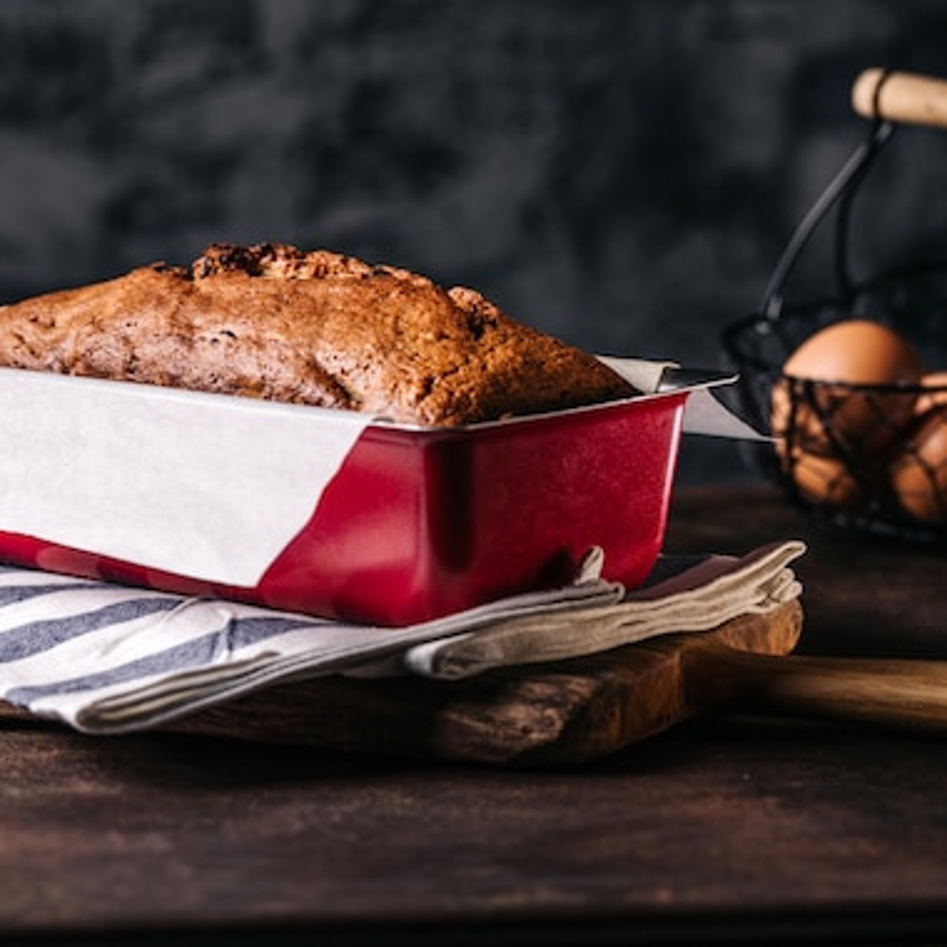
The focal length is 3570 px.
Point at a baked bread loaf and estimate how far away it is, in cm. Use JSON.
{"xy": [297, 340], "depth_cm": 121.1}
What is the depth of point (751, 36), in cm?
196.4
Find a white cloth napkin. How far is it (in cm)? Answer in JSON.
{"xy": [240, 641], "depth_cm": 117.1}
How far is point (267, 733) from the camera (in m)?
1.172
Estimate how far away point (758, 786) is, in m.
1.129
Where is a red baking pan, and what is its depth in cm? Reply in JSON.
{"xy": [439, 514], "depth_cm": 115.3}
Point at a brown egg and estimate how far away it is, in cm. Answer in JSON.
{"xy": [846, 392], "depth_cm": 146.6}
